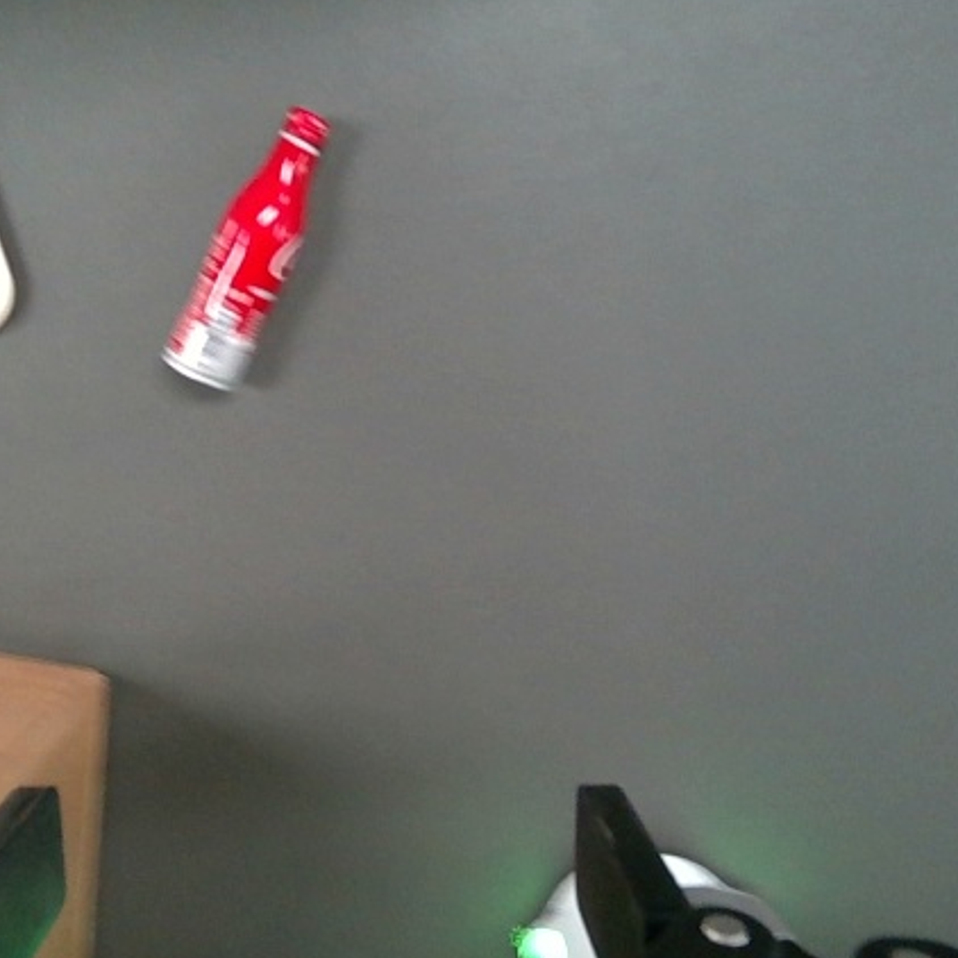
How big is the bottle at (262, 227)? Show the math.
Real span ≈ 19.1 cm
Edge pixels: (196, 380), (313, 111)
Span in pixels = sqrt((313 - 196)^2 + (380 - 111)^2) = 293 px
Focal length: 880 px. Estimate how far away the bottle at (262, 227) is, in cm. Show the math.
Depth = focal length * real span / span in pixels = 880 * 19.1 / 293 = 57.4 cm
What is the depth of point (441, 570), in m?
0.667
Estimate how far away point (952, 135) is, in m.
0.584
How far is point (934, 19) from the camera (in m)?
0.568
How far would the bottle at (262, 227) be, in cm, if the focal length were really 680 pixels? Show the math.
Depth = focal length * real span / span in pixels = 680 * 19.1 / 293 = 44.3 cm
